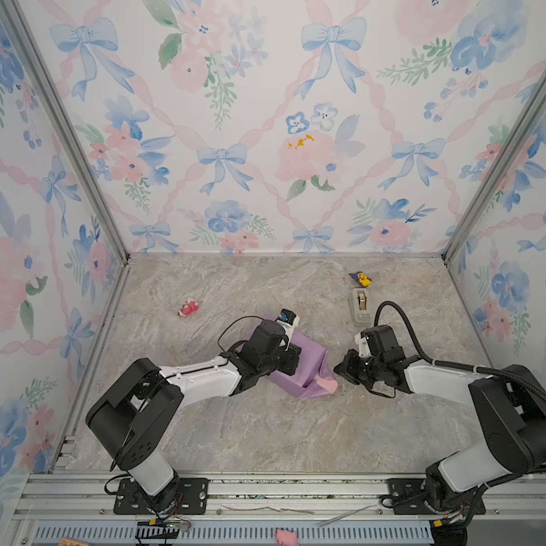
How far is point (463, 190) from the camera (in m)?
1.087
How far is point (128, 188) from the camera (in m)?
1.070
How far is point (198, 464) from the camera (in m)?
0.804
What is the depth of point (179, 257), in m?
1.246
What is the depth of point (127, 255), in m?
1.268
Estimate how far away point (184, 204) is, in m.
1.122
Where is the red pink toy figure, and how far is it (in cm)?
(191, 306), 106.6 cm
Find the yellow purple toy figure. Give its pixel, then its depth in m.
(364, 281), 1.145 m
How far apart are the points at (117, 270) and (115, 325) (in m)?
0.290
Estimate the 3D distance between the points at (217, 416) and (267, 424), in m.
0.132
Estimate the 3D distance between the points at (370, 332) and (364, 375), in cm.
11.7
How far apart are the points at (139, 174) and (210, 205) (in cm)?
23.5
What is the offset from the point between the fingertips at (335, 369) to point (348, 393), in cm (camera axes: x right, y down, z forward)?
3.0, 5.8, -2.9
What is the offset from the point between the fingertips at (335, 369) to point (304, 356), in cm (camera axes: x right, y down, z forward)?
-9.1, -4.3, -4.3
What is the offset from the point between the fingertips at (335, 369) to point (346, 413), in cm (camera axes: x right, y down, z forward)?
1.7, 10.1, -6.3
